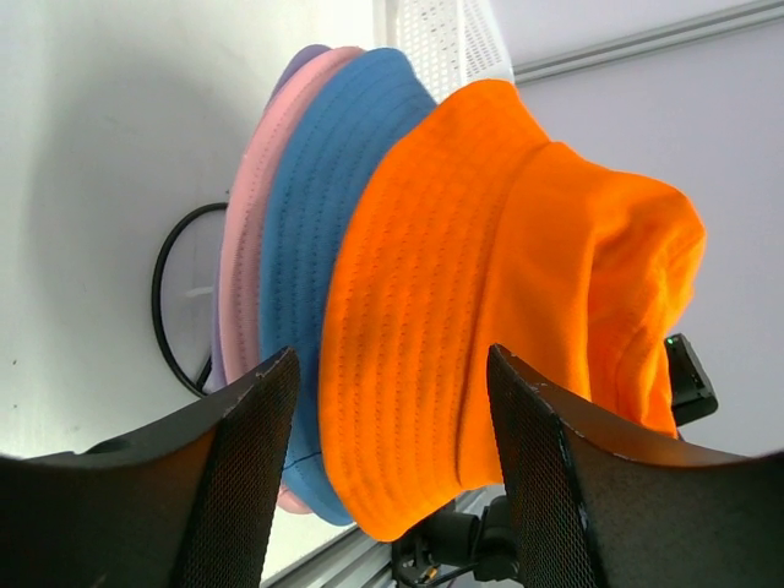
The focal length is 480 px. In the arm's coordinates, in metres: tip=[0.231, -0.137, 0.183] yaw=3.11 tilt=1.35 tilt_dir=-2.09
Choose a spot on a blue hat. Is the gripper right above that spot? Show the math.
Blue hat: at (374, 101)
Spot straight below the gripper: (338, 356)
Gap right in the image ≈ 0.027 m
Gap up in the image ≈ 0.106 m
Image right, in the arm's axes = (cos(yaw), sin(yaw)) = (cos(3.11), sin(3.11)) = (-1.000, 0.032)
Image up, in the arm's axes = (-sin(yaw), cos(yaw)) = (-0.032, -1.000)
Move = gap right × image right + gap up × image up = 0.027 × (-1.000, 0.032) + 0.106 × (-0.032, -1.000) = (-0.030, -0.105) m
New position = tip + move = (0.231, -0.137) + (-0.030, -0.105) = (0.201, -0.242) m
Distance to move = √((-0.030)² + (-0.105)²) = 0.109 m
Lined up (within 0.02 m)? 0.109 ≥ 0.02, so no
